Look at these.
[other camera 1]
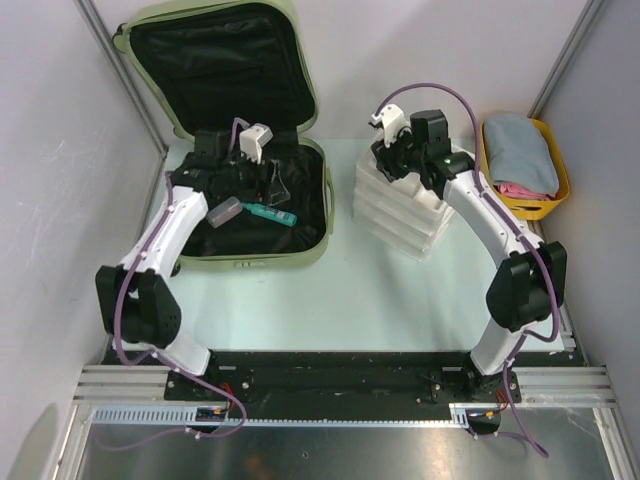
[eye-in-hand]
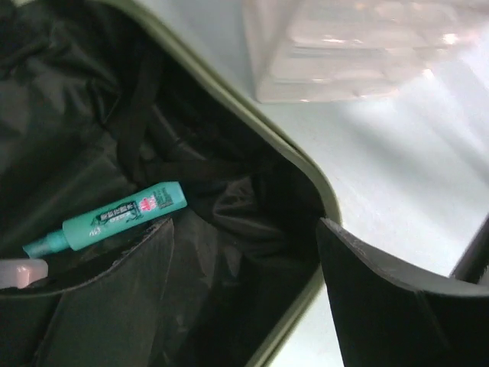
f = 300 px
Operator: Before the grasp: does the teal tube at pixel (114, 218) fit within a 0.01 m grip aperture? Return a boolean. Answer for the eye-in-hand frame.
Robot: False
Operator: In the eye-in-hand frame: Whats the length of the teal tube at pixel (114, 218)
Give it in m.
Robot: 0.168 m.
